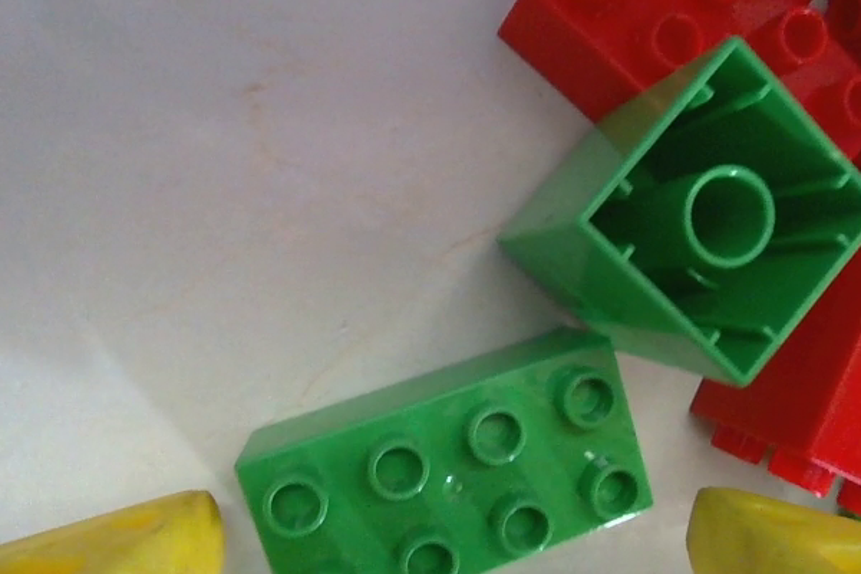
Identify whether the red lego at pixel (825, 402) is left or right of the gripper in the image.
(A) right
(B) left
(A)
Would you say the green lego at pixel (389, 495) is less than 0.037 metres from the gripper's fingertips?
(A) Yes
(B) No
(A)
